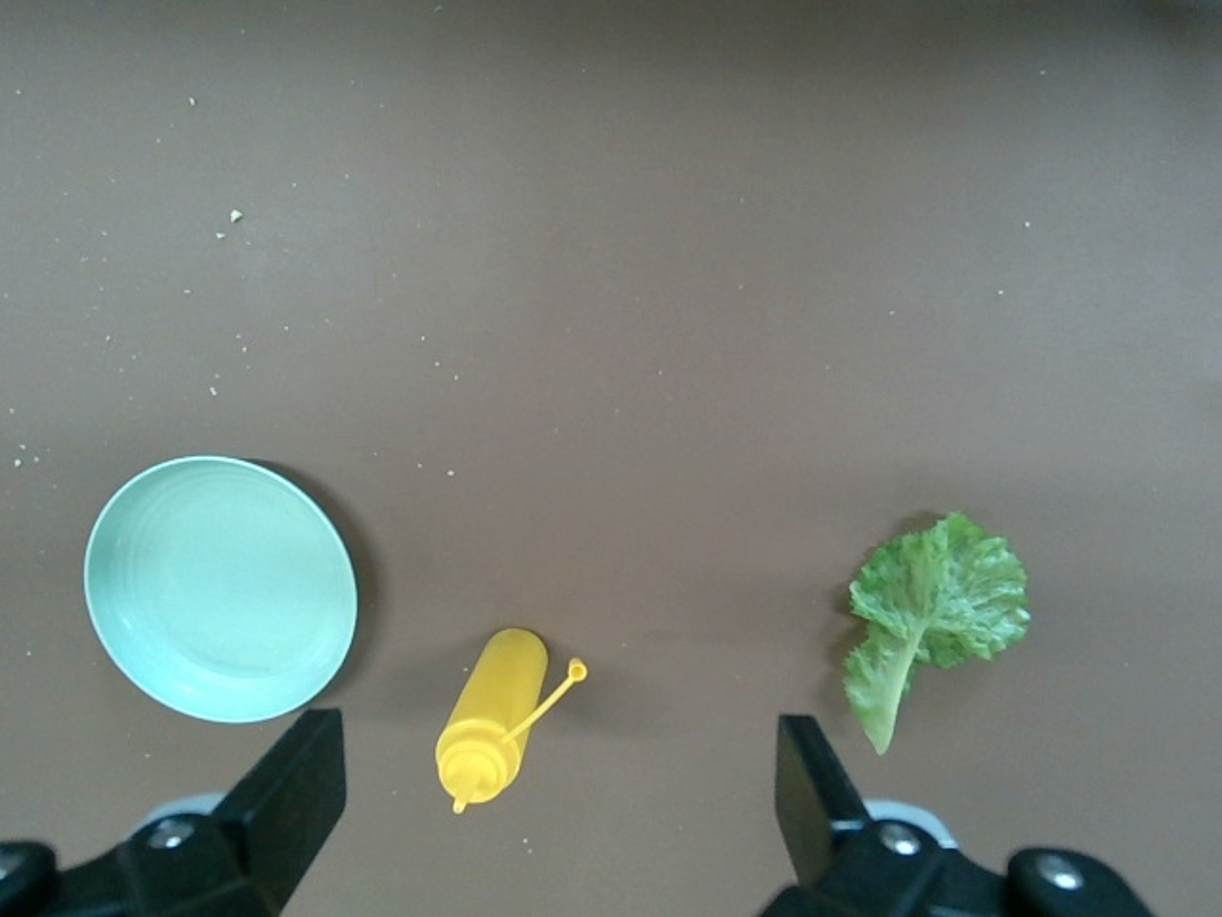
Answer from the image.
- What are the coordinates, in centimetres, of the yellow squeeze bottle in a camera-centered frame with axes x right, y down, z forward?
= -7.3, 15.5, 40.1
- Camera-frame coordinates of the lettuce (x right, y down, z forward), in centimetres?
= 22.4, 9.1, 50.9
